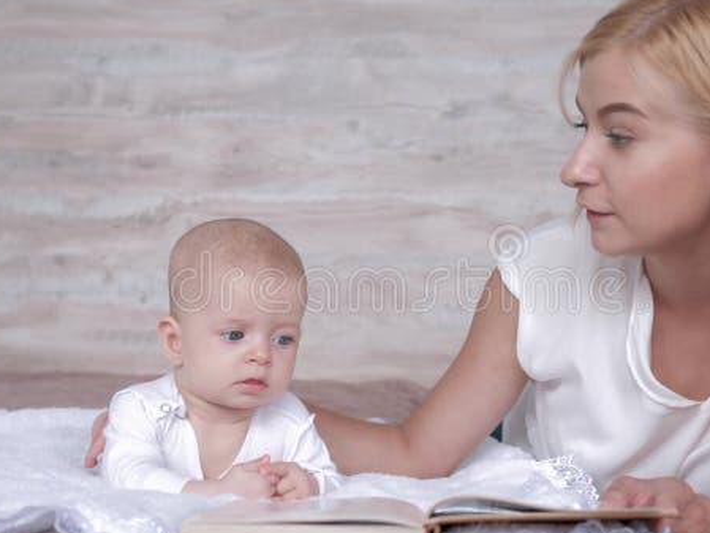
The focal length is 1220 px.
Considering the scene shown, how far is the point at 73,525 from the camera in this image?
1100 millimetres

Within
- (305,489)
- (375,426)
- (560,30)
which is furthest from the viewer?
(560,30)

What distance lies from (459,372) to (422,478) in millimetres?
142

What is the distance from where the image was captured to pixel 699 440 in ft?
4.75

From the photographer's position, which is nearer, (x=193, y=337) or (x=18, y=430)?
(x=193, y=337)

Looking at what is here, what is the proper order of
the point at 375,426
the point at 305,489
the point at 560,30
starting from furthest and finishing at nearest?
the point at 560,30 > the point at 375,426 > the point at 305,489

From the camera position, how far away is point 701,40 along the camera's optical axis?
1287 mm

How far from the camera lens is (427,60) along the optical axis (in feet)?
10.1

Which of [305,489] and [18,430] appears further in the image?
[18,430]

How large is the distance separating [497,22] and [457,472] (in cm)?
178

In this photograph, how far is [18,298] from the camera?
314 centimetres

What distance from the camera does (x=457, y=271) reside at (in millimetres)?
3064

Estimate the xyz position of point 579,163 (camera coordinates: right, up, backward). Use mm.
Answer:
(244, 112, -1316)

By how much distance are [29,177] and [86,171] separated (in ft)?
0.48

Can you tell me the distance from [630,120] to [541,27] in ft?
6.00

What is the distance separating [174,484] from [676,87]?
0.67 metres

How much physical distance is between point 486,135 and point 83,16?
1071 millimetres

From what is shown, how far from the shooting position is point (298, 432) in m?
1.44

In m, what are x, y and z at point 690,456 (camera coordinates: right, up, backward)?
(0.40, -0.23, -1.44)

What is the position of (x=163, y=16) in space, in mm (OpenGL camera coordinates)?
(-484, 633, -3113)

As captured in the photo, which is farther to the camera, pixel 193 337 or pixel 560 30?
pixel 560 30

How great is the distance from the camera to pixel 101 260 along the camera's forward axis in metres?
3.12

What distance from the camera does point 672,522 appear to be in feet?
3.69
